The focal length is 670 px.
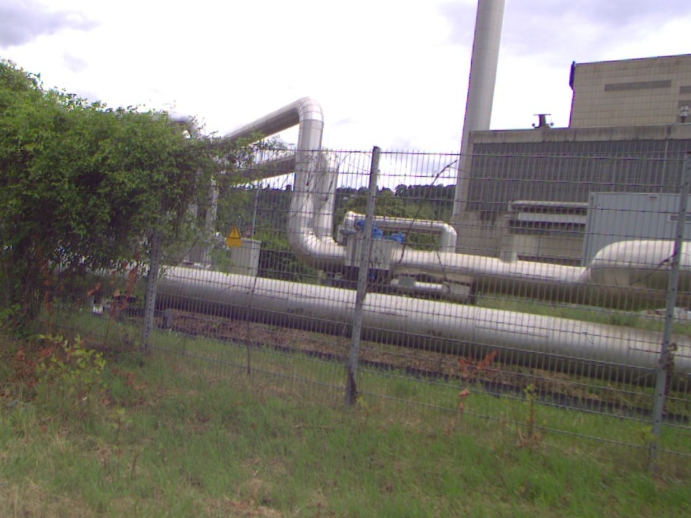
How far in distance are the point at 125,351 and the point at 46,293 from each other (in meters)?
1.61

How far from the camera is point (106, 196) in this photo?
7.44 m

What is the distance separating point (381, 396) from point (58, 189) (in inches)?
172

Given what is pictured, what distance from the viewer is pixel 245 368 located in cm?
731

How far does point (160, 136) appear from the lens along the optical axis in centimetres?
742

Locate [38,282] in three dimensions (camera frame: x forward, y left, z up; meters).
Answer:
(8.30, 4.00, -0.28)

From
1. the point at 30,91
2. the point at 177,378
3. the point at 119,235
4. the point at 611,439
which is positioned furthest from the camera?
the point at 30,91

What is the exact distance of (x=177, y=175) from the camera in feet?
23.6

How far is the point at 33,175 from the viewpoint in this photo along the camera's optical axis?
714cm

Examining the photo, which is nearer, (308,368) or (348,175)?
(348,175)

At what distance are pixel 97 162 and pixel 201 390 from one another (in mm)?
2752

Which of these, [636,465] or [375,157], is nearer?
[636,465]

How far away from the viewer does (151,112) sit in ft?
24.3

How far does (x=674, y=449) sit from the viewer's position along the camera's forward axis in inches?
257

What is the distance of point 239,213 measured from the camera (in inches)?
281

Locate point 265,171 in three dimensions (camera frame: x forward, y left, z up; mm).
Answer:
(6954, 835, 867)

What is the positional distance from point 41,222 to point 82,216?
1.73ft

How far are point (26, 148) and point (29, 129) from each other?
1.32ft

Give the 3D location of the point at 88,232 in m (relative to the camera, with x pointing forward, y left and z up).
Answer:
(7.77, 3.09, 0.31)

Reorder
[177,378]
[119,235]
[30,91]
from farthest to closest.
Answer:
[30,91] → [119,235] → [177,378]

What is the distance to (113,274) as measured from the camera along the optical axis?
7084mm

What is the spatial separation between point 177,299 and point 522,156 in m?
7.33

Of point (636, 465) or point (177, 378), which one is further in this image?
point (177, 378)
